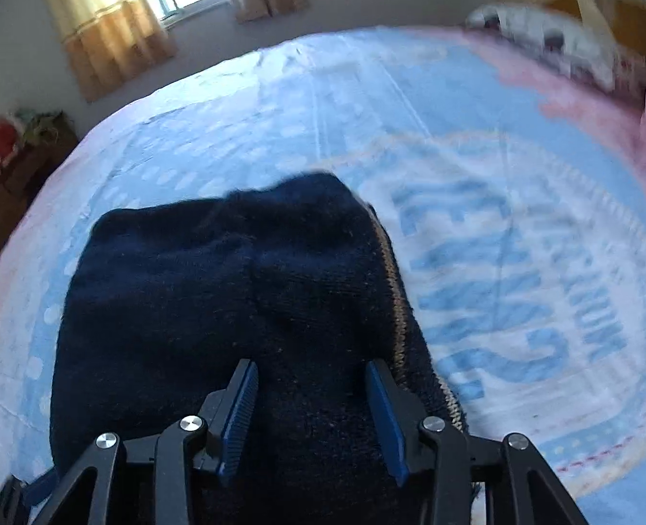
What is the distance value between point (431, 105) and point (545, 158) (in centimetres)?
16.2

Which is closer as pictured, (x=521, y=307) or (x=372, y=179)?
(x=521, y=307)

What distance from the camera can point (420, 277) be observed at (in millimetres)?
194

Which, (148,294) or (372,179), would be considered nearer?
(148,294)

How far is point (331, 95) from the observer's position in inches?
15.69

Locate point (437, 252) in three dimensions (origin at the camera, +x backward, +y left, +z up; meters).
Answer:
(-0.203, -0.083, 0.009)

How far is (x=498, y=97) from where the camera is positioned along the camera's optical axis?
34.4 centimetres

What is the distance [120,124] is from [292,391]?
97.1 cm

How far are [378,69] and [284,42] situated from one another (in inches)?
54.30

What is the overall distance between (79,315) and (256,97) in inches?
18.34

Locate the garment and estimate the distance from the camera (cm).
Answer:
(220, 295), 13.7 cm

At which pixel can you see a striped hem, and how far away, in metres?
(397, 305), 0.125 metres

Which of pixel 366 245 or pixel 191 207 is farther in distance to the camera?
pixel 191 207

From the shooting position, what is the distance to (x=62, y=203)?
45.0cm

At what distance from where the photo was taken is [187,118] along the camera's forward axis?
19.01 inches

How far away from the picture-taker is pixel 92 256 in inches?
6.78

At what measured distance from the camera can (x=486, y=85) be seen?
37.6cm

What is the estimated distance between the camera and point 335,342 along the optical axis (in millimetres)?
121

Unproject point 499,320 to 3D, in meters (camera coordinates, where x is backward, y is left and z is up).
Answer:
(-0.163, -0.114, -0.034)
